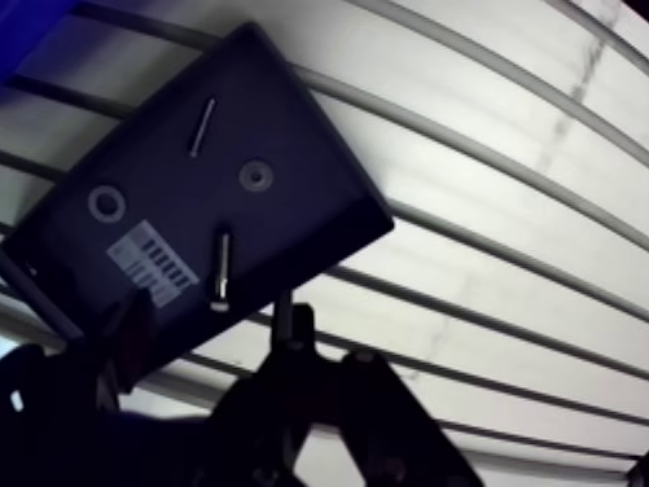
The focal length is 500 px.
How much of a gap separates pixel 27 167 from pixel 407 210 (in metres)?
0.23

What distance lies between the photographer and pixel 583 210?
0.960 ft

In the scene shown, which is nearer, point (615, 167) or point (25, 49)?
point (25, 49)

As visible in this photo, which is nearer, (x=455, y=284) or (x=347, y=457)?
(x=455, y=284)

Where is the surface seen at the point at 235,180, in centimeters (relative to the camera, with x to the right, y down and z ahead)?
(-4.8, -3.4, 26.3)

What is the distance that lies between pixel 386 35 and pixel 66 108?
17.8 cm

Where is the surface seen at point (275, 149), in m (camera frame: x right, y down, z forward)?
(-0.026, -0.049, 0.257)

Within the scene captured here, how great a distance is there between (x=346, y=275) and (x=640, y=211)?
0.21m

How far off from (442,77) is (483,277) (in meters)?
0.13

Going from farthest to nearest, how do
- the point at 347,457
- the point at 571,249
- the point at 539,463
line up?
the point at 539,463 → the point at 347,457 → the point at 571,249

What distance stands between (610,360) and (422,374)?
171 mm

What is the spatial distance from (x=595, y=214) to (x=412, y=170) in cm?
13.5

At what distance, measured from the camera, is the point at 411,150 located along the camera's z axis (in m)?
0.27

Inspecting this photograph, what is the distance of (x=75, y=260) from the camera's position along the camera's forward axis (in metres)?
0.28

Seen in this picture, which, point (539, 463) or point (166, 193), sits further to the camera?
point (539, 463)

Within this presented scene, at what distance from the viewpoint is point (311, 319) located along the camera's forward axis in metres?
0.16

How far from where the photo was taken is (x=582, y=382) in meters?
0.36

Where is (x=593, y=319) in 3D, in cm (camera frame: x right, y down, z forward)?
(20.1, 5.5, 32.7)

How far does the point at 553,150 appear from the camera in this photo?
0.27 metres

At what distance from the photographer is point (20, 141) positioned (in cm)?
25.0

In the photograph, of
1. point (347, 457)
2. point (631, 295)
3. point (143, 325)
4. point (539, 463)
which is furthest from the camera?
point (539, 463)

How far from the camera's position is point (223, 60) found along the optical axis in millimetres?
233

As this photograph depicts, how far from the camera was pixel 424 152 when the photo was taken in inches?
10.48
